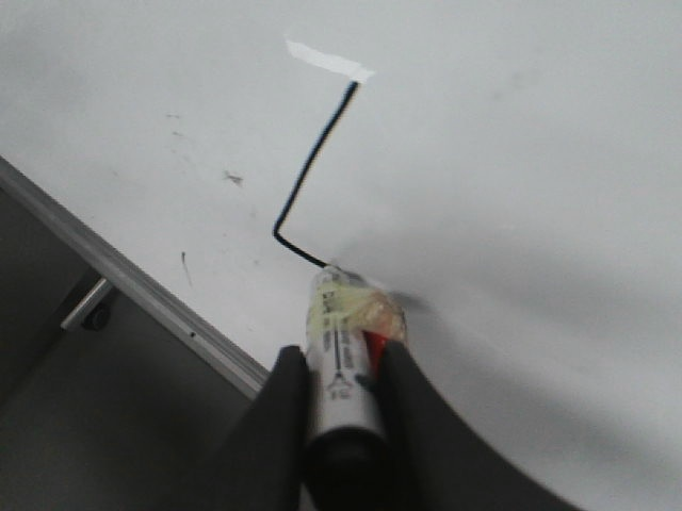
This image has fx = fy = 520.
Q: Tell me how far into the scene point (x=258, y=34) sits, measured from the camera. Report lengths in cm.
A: 19.1 cm
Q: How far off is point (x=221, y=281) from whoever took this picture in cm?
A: 23.9 cm
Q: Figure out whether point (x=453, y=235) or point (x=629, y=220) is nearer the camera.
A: point (x=629, y=220)
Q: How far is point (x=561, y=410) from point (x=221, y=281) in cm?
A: 14.9 cm
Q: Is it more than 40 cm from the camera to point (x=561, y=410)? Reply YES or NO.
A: NO
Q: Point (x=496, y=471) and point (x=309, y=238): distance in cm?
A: 14.2 cm
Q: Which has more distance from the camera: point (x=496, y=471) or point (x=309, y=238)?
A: point (x=309, y=238)
